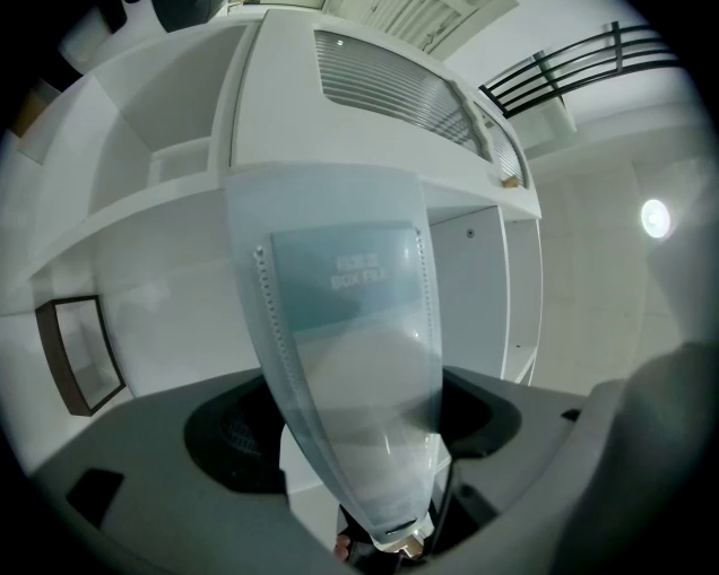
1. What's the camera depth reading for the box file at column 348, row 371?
75 mm
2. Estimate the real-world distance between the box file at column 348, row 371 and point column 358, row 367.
5 mm
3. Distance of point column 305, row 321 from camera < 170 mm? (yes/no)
yes
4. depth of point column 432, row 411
90 mm
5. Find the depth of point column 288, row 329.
67 mm
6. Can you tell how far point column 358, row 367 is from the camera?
76 mm
